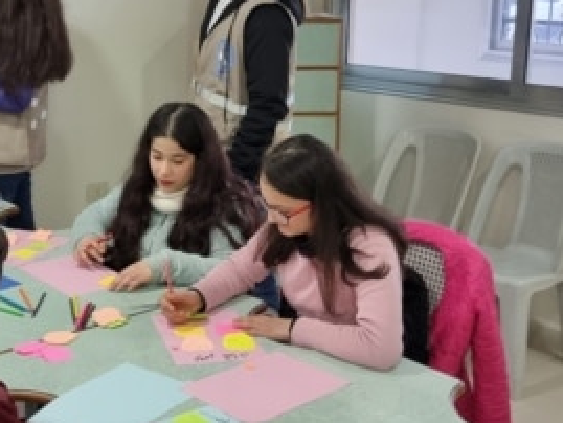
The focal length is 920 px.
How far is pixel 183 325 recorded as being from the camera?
2109mm

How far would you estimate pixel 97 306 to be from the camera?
7.24 ft

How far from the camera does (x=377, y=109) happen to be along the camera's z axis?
4.53 metres

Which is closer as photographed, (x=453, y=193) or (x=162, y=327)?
(x=162, y=327)

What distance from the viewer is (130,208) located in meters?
2.54

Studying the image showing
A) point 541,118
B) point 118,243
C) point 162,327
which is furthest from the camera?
point 541,118

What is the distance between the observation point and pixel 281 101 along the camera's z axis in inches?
117

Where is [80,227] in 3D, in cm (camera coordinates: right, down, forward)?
(-59, 5, 266)

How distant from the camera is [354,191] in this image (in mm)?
2084

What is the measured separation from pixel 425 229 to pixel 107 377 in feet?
2.98

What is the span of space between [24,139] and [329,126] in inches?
62.0

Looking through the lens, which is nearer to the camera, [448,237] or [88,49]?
[448,237]

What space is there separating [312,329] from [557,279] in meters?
1.94

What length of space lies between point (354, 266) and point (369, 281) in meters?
0.05

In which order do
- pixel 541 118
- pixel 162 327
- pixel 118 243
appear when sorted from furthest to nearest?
pixel 541 118
pixel 118 243
pixel 162 327

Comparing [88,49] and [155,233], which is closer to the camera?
[155,233]

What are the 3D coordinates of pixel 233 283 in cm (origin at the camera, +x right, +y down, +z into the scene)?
(-12, 17, 224)

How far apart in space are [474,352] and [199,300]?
0.64 meters

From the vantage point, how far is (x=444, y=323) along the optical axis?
222 cm

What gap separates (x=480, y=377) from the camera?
2.21m

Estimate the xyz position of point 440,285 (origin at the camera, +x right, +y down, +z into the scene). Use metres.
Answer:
(0.37, 0.17, 2.25)

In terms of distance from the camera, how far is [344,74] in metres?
4.72

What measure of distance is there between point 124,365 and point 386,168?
264 cm
